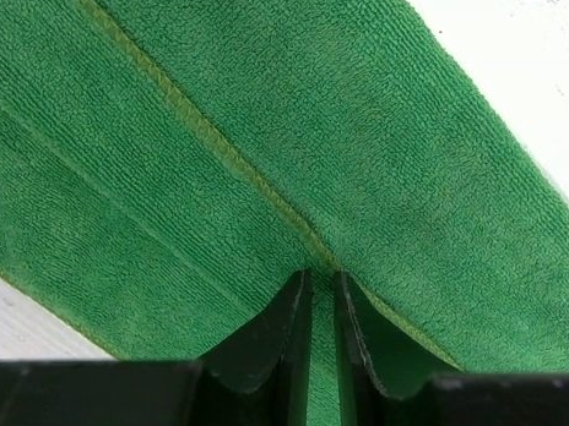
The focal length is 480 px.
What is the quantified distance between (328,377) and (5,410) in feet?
0.514

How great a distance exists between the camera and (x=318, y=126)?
143 millimetres

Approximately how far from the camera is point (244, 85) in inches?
5.40

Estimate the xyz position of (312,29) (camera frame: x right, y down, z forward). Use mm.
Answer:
(8, -50, 132)

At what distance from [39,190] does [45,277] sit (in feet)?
0.106

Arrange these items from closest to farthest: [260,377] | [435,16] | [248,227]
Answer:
[260,377]
[435,16]
[248,227]

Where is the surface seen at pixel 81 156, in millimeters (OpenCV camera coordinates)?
(-59, -17, 147)

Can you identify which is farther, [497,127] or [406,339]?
[497,127]

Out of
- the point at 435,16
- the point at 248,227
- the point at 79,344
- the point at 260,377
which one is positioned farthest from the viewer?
the point at 79,344

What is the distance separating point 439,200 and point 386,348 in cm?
8.2

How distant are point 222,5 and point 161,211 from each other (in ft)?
0.207

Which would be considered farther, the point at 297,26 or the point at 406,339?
the point at 297,26

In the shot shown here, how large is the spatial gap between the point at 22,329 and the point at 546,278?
190 millimetres

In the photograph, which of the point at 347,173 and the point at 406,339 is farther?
the point at 347,173

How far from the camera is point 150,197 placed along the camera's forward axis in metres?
0.152

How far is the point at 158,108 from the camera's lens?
140 millimetres

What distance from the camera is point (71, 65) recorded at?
0.446 ft

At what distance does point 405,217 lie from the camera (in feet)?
0.508

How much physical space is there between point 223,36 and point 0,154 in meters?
0.076

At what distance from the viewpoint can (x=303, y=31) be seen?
132 mm

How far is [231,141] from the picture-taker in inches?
5.68

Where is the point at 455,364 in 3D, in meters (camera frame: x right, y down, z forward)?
(0.066, 0.058, 0.179)

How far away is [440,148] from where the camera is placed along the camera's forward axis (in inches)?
5.76
